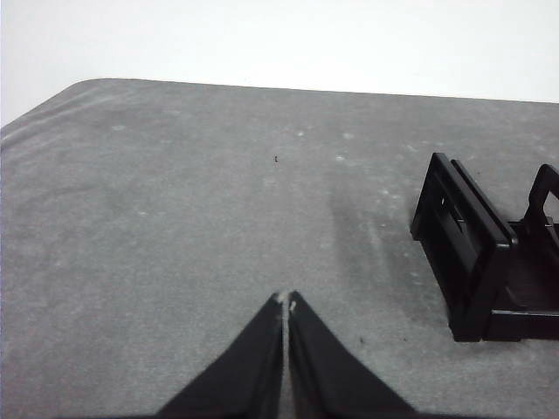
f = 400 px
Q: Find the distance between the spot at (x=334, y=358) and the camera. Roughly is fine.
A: 8 centimeters
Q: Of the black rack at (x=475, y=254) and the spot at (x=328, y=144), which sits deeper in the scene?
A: The spot at (x=328, y=144)
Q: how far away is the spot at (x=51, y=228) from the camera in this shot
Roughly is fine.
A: 34 centimeters
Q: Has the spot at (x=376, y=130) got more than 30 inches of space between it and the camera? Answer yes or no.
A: No
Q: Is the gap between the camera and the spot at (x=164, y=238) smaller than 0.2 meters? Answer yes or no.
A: No
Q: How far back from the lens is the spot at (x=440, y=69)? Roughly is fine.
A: 68 centimeters
